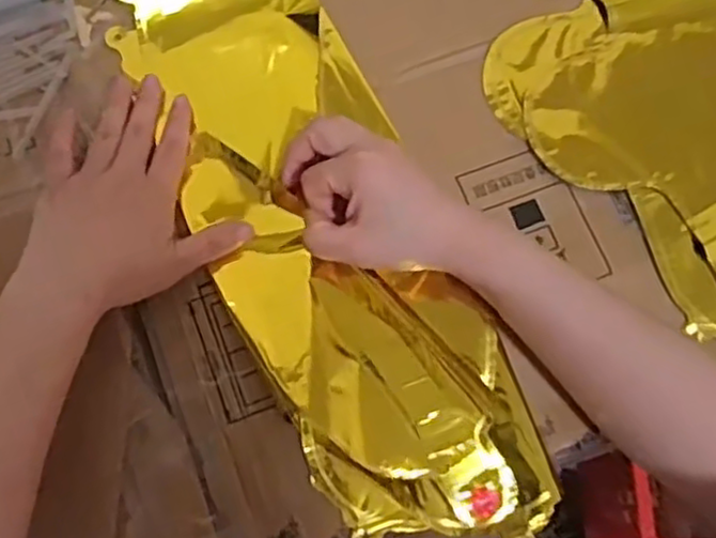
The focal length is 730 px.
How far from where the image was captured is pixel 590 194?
1.531 feet

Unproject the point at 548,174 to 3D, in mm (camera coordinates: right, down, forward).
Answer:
(119, -60, 464)

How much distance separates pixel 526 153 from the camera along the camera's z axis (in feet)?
1.529

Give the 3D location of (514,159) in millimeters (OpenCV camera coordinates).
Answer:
(98, -70, 465)

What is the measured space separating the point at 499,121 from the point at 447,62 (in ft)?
0.174

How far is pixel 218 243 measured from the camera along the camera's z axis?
41.3 cm

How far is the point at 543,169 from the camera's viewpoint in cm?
46.5

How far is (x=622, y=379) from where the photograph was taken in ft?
1.300

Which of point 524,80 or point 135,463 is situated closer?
point 135,463

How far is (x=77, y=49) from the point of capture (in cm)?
45.3

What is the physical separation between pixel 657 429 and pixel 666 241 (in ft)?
0.416

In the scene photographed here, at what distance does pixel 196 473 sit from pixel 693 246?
0.327 m

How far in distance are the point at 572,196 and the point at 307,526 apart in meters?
0.253

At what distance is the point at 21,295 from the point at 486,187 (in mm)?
277

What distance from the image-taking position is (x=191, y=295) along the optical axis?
42.5 centimetres

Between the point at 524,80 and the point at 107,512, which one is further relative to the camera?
the point at 524,80

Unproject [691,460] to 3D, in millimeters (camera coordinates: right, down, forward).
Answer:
(167, 95, 390)

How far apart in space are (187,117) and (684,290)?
12.71 inches

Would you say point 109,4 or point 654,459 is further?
point 109,4

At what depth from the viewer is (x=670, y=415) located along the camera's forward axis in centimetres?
39.0

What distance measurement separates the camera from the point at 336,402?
0.403 metres
